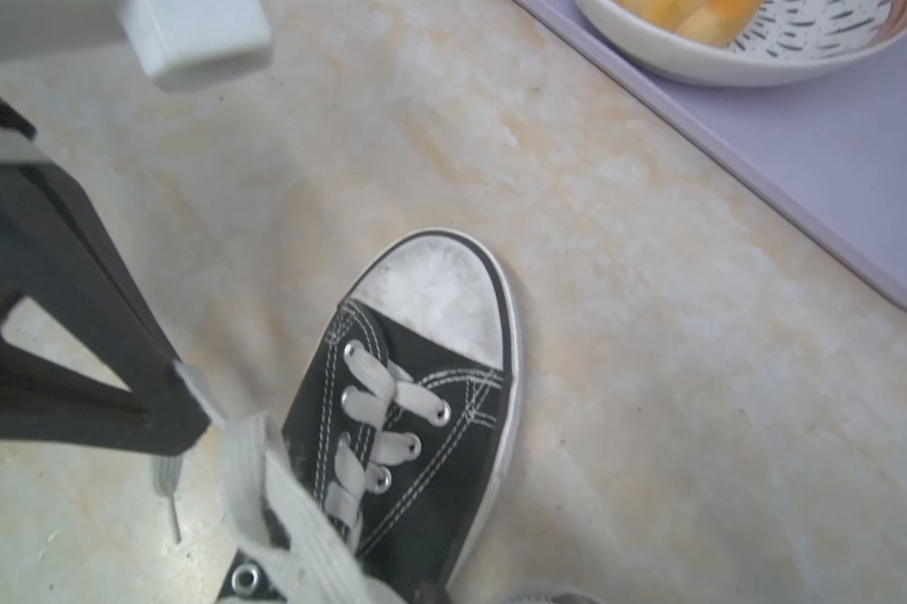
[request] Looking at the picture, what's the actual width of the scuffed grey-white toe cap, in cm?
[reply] 5.7 centimetres
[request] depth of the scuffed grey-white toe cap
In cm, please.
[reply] 16.4 centimetres
